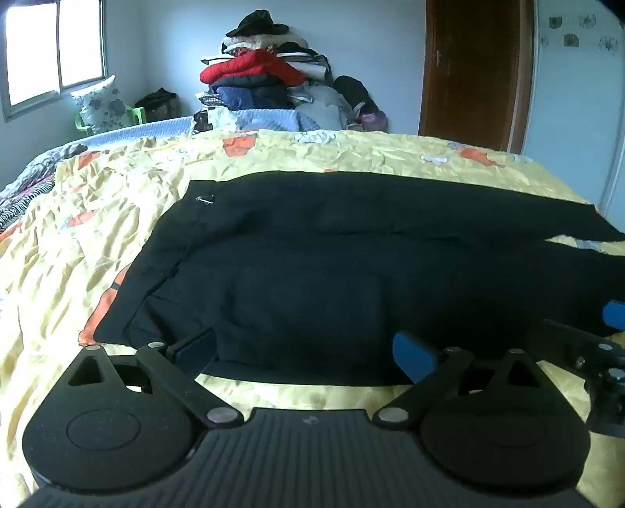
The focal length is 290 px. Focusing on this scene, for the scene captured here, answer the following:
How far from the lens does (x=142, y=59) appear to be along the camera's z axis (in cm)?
204.3

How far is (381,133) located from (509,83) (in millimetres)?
2235

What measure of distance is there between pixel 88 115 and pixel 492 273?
245.5 cm

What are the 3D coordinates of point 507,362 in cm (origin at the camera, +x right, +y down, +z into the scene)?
(6.5, 3.3, 7.5)

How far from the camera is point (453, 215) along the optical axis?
1.056 ft

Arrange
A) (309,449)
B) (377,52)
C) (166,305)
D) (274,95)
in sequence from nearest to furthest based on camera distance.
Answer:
(309,449), (166,305), (274,95), (377,52)

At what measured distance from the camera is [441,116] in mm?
2075

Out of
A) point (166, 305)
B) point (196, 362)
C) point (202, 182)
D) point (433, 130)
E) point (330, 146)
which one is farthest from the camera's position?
point (433, 130)

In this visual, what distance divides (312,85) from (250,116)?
3.845ft

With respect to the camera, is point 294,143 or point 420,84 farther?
point 420,84

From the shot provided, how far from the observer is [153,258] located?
28.9 centimetres

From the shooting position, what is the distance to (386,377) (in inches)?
7.17

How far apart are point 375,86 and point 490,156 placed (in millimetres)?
1920

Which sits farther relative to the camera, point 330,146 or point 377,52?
point 377,52

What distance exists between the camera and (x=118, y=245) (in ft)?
1.050

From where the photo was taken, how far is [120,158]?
0.603m

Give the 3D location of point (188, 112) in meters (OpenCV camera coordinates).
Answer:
(-1.173, -1.458, 2.403)

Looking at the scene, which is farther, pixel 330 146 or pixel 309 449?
pixel 330 146

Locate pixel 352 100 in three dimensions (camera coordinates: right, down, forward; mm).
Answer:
(343, -1263, 2014)

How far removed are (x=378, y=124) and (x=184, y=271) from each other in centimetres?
220.4

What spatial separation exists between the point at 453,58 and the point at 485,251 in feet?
7.927

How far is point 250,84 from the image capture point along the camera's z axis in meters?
1.564

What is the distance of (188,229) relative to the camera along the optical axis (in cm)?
31.5
